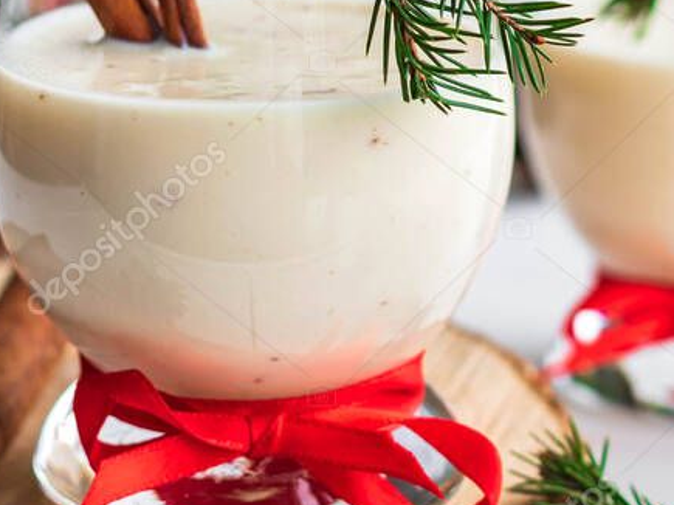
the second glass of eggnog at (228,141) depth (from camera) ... 410 mm
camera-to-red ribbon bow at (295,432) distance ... 432 mm
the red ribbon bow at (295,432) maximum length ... 64 mm
